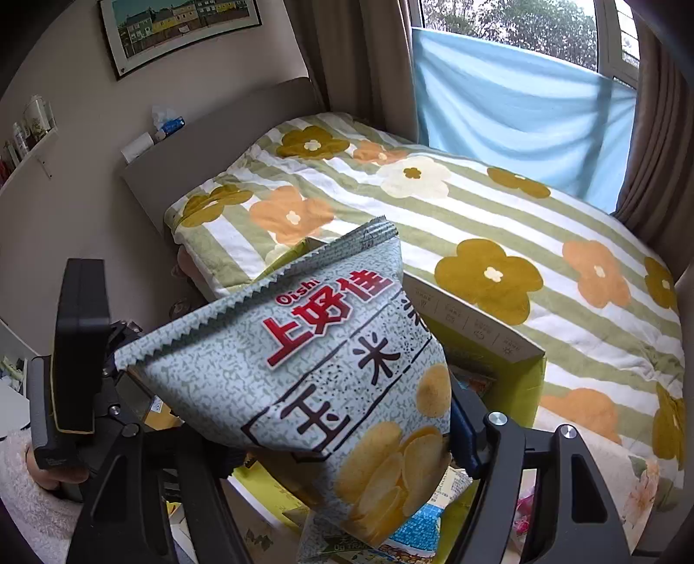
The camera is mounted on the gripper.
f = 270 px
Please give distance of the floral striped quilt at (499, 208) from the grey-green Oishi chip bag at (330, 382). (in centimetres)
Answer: 87.4 centimeters
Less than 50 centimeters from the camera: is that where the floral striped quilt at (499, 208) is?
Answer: No.
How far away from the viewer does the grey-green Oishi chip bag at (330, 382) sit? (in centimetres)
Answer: Its depth is about 6.5 centimeters.
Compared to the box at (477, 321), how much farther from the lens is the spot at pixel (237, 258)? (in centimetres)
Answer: Looks like 43.5 centimeters.
